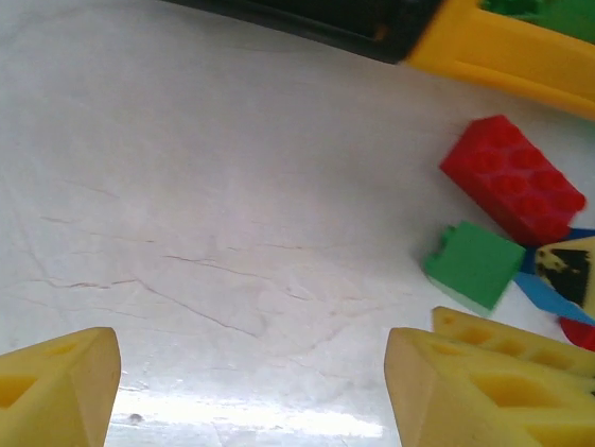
Query: Suppose the arm on whichever side of the frame is closer handles the green lego near (475, 263). Is that the right-side arm?
Result: yes
Query: Would the red lego near (492, 162) have to move rightward in the picture to reach its centre?
Result: no
Query: Cutting the print down the middle and keeping only the right piece, would you still have most of the green lego near (475, 263)?
Result: yes
Query: Which way, left or right, should you tell someone standing in front of the camera and facing it to turn so the red lego near (492, 162) is straight ahead?
Result: left
